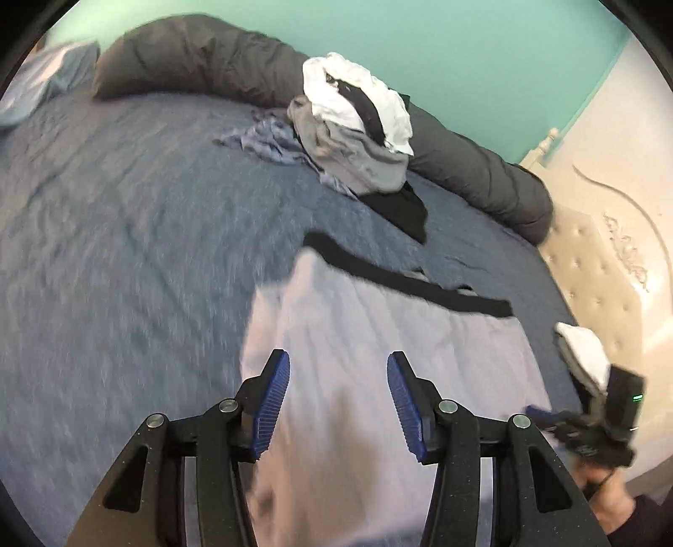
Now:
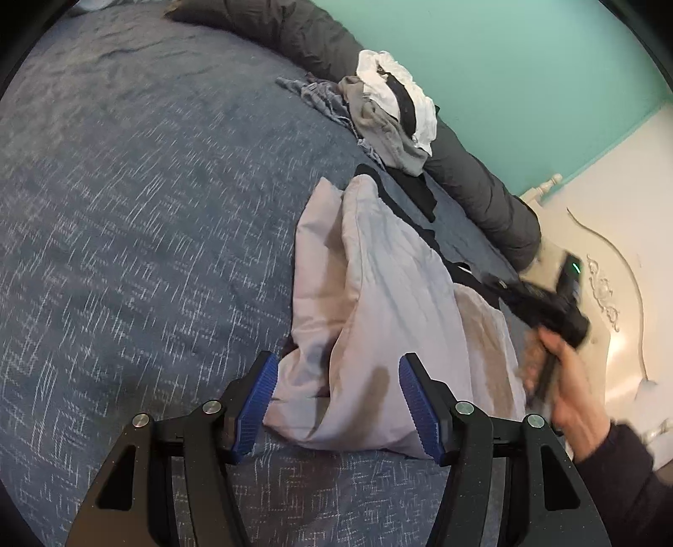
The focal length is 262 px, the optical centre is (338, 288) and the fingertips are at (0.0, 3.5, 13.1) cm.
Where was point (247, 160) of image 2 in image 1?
[181, 295]
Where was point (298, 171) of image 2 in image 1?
[240, 274]
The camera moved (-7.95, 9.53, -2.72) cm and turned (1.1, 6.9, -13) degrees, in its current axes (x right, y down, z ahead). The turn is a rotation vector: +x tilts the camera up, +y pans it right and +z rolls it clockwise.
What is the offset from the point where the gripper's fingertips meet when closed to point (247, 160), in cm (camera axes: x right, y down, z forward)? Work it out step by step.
Match in image 1: (181, 295)
Lens distortion: too large to triangulate
Depth by eye: about 21.9 cm
Right of the camera: about -8.6 cm
Down from the camera: about -12.2 cm
Offset = (right, down, depth) - fingertips = (-8.6, -12.2, 21.9) - (0.0, 3.5, 13.1) = (-8.6, -15.7, 8.8) cm
Would the fingertips close on that exact spot? no
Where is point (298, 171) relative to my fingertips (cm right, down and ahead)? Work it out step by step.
Match in image 1: (240, 274)
Lens distortion: small
Without the rotation = (240, 274) rotated by (-1.1, -6.9, 13) degrees = (208, 252)
Shift in x = 208 - 298 = -90 px
Pixels from centre = 208 - 338 = -130 px
Depth = (focal length * move right - pixels from centre * move ahead) / shift = (262 * (-7.95) - (-130) * (-2.72)) / (-90) = (-2082.9 - 353.6) / (-90) = -2436.5 / (-90) = 27.1 cm
Right of the camera: about -4.5 cm
Down from the camera: about -13.1 cm
Offset = (right, down, depth) - fingertips = (-4.5, -13.1, 27.1) - (0.0, 3.5, 13.1) = (-4.5, -16.6, 14.0) cm
Would the fingertips close on that exact spot? no
